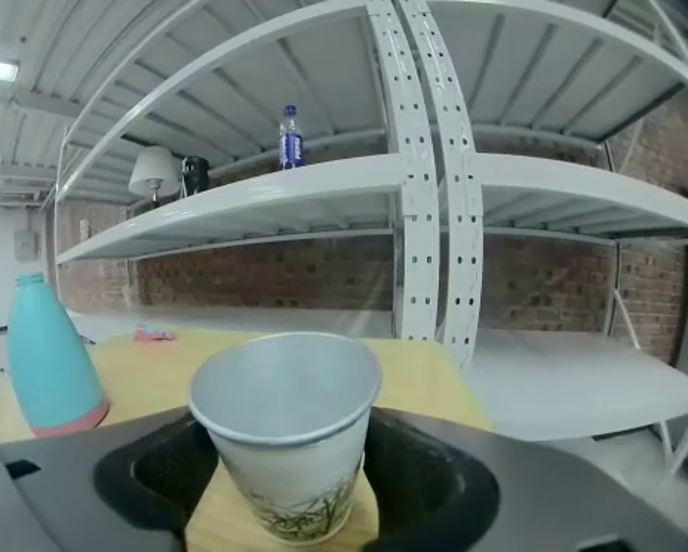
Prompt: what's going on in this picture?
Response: a gripper is around a paper cup on a yellowish tabletop, with a teal and pink bottle to the left and white metal shelves against a brick wall behind.

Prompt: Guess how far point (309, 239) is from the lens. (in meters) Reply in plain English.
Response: Its depth is about 1.05m.

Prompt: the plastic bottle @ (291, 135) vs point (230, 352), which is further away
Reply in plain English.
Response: Farther: the plastic bottle @ (291, 135)

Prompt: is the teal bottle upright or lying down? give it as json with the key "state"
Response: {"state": "upright"}

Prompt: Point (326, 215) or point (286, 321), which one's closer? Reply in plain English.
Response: Point (326, 215) is the nearer one.

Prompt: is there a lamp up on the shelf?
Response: yes, there's a lamp with a white shade on the left part of the shelf.

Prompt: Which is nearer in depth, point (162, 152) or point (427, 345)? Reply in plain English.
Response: I'd say point (427, 345).

